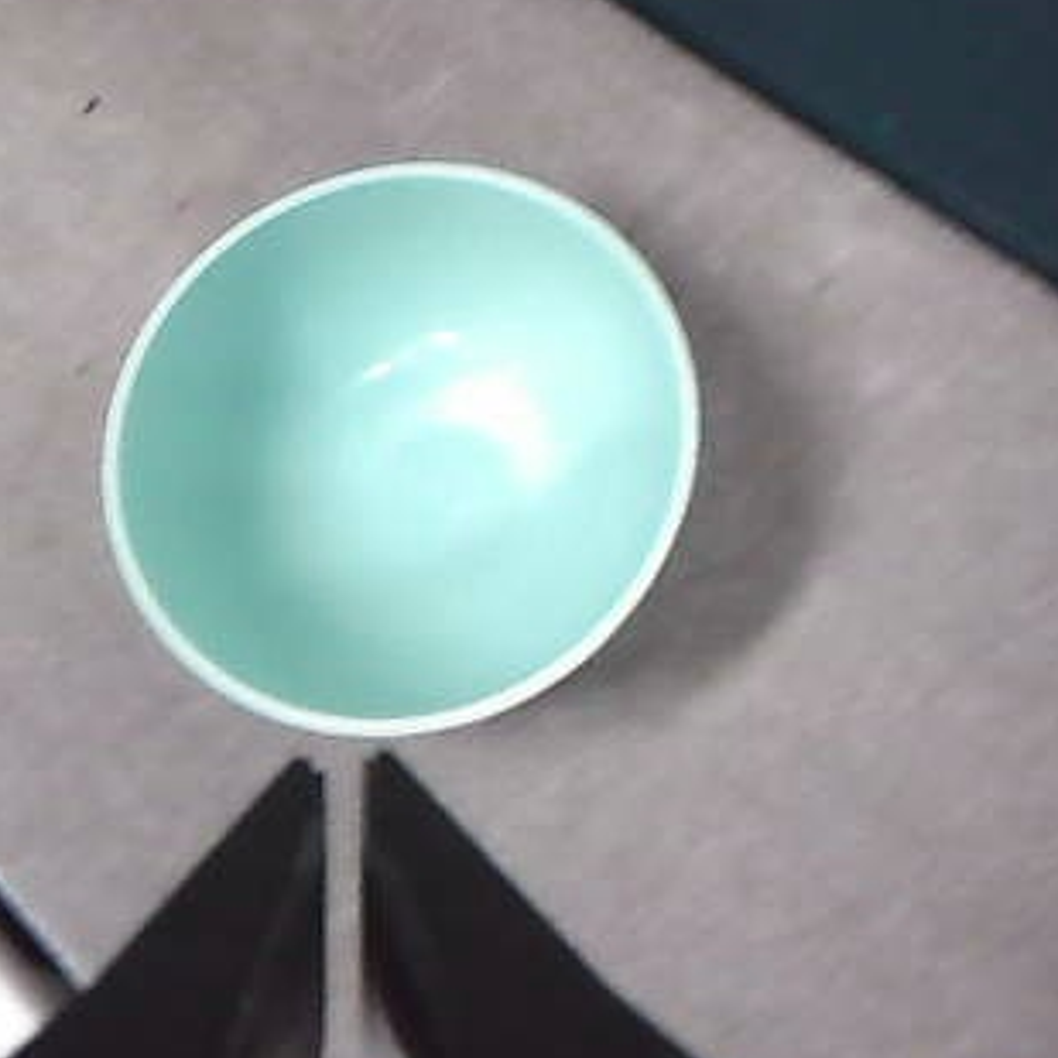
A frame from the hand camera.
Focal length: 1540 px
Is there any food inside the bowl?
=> No, the bowl is empty.
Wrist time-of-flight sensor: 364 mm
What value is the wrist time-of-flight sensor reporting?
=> The wrist time-of-flight sensor is reporting 364 mm.
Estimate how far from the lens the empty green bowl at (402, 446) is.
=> 359 mm
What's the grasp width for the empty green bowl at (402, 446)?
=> 120 mm
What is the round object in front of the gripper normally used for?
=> Holding food
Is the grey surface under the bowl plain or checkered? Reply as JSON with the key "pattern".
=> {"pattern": "plain"}
